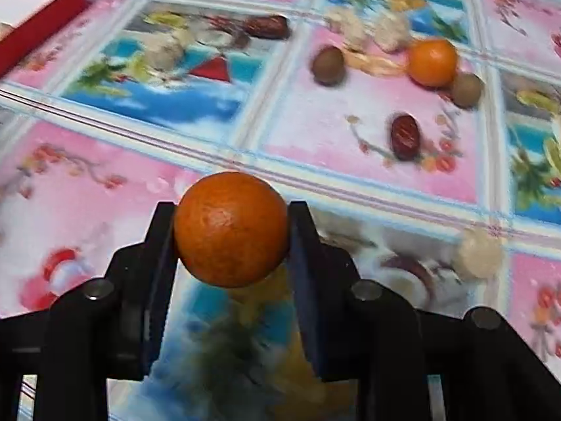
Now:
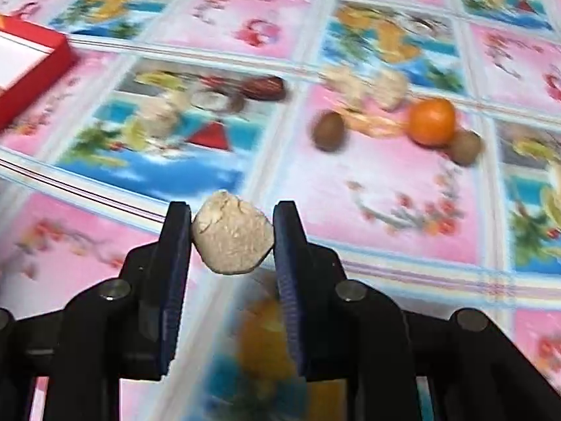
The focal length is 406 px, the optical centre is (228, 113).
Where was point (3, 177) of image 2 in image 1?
[9, 108]
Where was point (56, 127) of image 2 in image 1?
[64, 63]
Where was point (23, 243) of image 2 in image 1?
[23, 166]
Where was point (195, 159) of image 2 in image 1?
[196, 90]
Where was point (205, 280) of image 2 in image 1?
hidden
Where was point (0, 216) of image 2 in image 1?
[3, 143]
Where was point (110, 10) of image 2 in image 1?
out of view
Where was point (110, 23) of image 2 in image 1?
out of view
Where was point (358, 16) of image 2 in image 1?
out of view
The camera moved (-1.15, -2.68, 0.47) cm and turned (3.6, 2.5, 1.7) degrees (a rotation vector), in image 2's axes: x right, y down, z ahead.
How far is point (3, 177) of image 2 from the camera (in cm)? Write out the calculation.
Match in image 1: (9, 108)
Lens distortion: too large to triangulate
Depth: about 24.6 cm
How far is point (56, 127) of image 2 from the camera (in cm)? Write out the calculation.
Match in image 1: (64, 63)
Lens distortion: too large to triangulate
Depth: about 28.2 cm
